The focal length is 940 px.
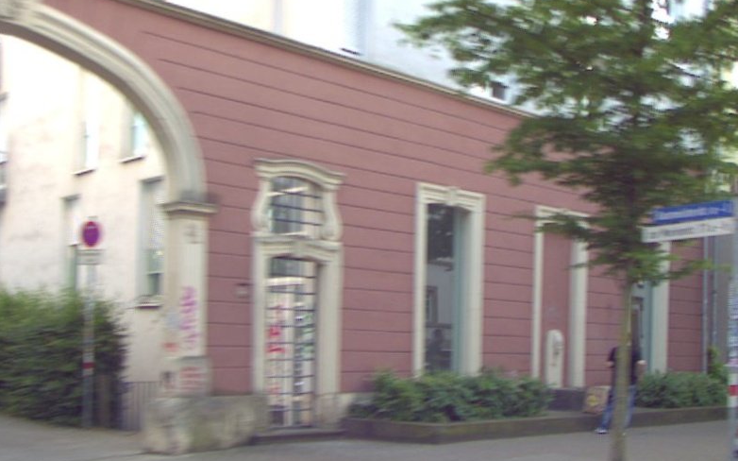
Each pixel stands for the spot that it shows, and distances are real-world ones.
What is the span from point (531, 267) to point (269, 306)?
5043 mm

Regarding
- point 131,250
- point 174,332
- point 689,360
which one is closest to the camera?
point 174,332

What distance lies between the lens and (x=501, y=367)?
49.3ft

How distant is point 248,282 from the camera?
12.6m

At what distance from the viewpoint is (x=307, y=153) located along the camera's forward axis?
13499 mm

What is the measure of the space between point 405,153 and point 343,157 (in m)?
1.37

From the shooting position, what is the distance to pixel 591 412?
52.0 feet

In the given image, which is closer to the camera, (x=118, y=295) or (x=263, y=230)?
(x=263, y=230)

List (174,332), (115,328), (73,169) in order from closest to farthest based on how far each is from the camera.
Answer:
(174,332)
(115,328)
(73,169)

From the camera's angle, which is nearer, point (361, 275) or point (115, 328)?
point (361, 275)

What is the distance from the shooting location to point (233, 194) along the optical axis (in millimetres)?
12507

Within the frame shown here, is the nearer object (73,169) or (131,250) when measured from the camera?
(131,250)

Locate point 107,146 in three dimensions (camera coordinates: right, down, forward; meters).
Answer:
(-5.20, -1.59, 18.46)

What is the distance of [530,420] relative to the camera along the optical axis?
14.6 m

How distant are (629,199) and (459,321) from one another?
6.01 m

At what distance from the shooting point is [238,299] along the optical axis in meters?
12.4

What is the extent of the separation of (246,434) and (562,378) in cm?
772

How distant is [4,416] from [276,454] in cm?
644

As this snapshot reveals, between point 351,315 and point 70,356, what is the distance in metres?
4.61

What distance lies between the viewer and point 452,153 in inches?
622

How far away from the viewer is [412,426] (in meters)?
13.2

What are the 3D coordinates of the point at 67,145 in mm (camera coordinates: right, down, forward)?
(-6383, -1745, 19674)

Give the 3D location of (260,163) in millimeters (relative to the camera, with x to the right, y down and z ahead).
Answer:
(-1493, -866, 12874)
